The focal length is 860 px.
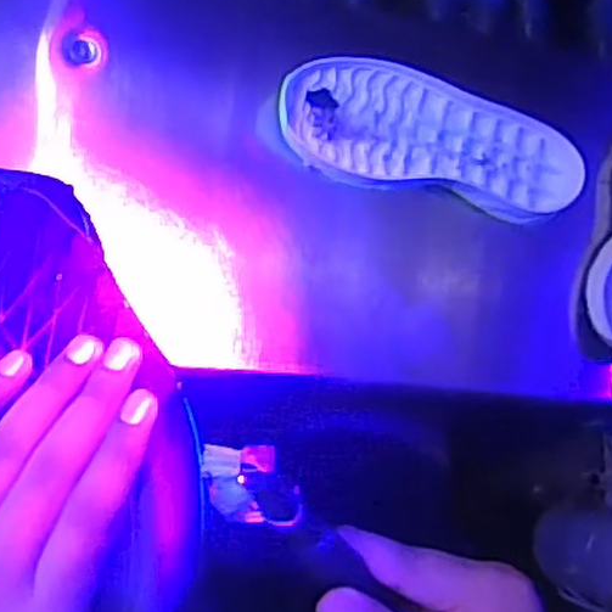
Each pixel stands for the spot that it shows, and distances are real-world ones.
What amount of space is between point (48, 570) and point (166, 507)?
0.044m

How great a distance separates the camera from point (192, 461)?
31.5cm

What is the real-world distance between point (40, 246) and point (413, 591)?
0.211m

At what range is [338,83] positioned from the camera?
1.747 ft

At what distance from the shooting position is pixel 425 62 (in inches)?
24.97

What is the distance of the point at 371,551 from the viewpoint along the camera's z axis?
36.0 centimetres

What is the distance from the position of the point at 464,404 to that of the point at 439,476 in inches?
2.74

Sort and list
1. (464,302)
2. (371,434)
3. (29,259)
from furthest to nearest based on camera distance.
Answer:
1. (371,434)
2. (464,302)
3. (29,259)

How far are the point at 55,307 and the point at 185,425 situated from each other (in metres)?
0.077

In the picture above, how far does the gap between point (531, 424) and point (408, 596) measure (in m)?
0.350

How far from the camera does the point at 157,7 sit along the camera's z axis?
1.806 ft

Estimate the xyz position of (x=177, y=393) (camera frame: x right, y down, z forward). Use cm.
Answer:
(-5.0, 3.3, 33.0)

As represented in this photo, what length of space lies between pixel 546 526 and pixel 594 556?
0.151ft

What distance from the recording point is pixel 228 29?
22.22 inches

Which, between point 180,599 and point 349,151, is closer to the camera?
point 180,599

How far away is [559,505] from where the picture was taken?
0.700 m

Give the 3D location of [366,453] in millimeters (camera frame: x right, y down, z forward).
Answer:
(49, 121, 742)

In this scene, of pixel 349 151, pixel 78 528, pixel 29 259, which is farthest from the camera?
pixel 349 151

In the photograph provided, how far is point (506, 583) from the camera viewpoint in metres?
0.364

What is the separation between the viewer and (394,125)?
54.8cm

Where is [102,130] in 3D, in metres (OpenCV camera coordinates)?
(-0.139, -0.120, 0.569)

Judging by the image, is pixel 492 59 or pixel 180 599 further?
pixel 492 59
